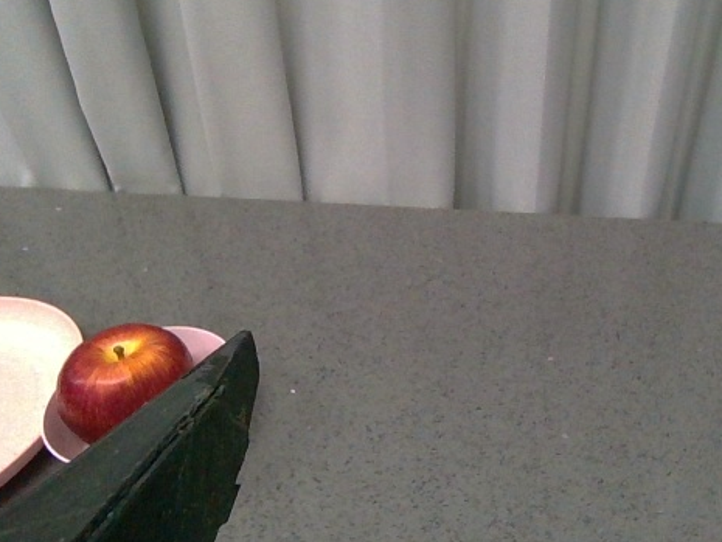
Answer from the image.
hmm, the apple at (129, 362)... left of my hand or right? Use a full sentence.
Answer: Relative to the gripper, the apple at (129, 362) is on the left.
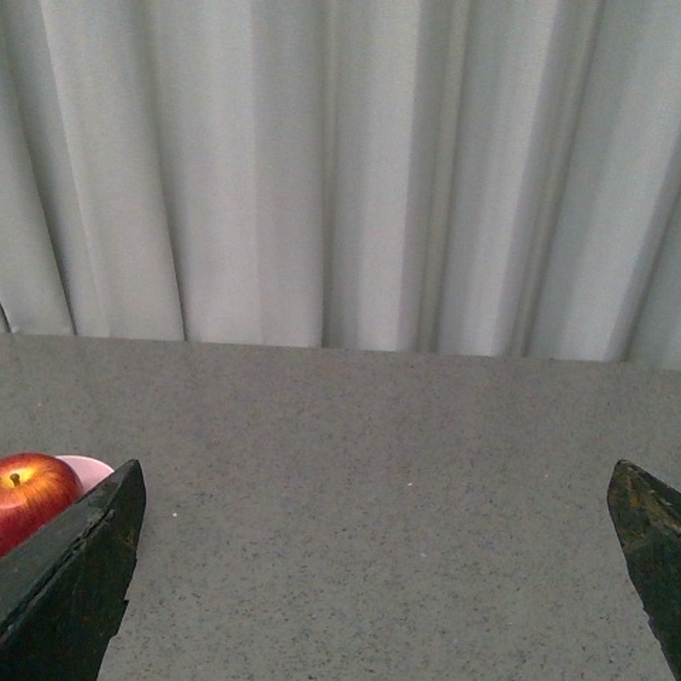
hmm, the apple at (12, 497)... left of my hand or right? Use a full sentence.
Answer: Relative to the gripper, the apple at (12, 497) is on the left.
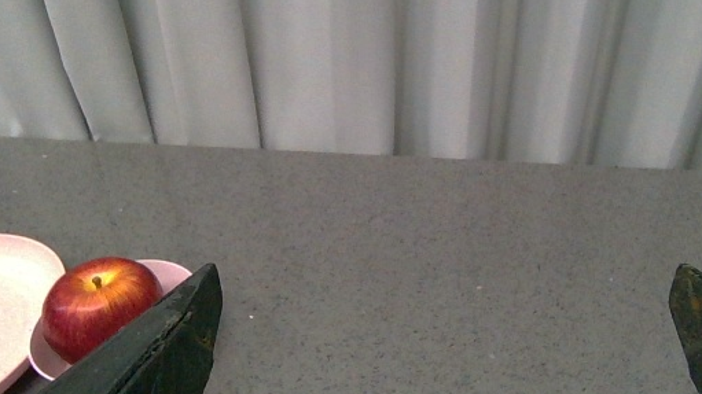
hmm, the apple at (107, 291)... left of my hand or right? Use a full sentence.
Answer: Relative to the gripper, the apple at (107, 291) is on the left.
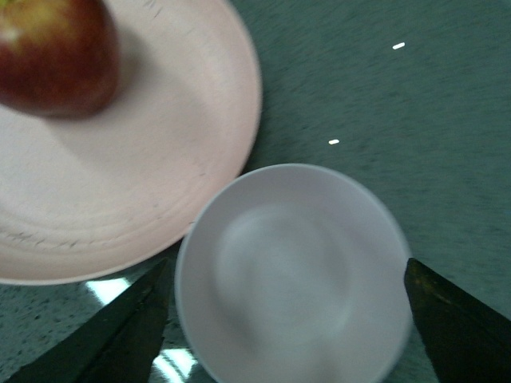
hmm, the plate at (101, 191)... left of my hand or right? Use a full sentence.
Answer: Relative to the gripper, the plate at (101, 191) is on the left.
